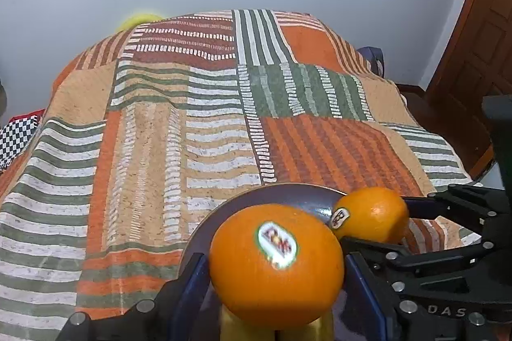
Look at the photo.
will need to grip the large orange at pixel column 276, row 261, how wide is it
Just about 2.3 in.

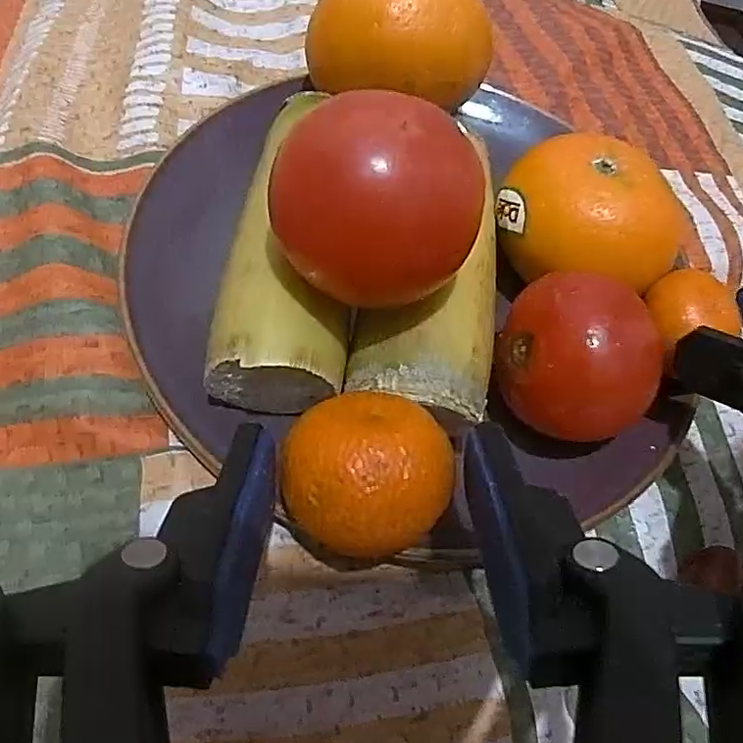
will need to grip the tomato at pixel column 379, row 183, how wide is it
Just about 1.8 in.

